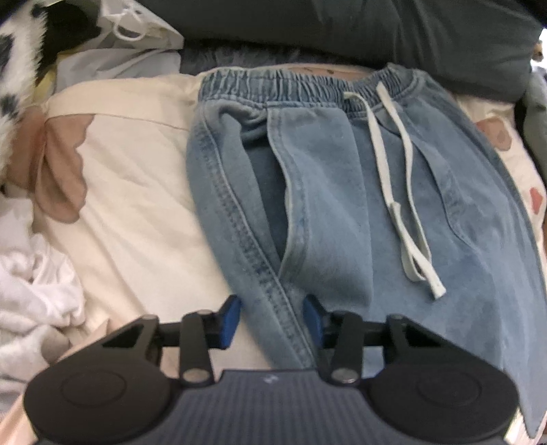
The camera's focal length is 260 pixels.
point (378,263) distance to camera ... 19.8cm
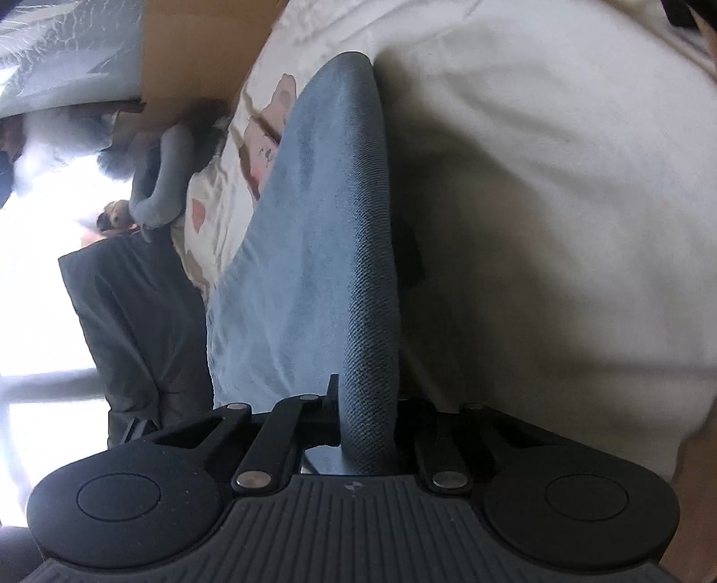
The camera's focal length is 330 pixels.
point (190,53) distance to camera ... 40.4cm
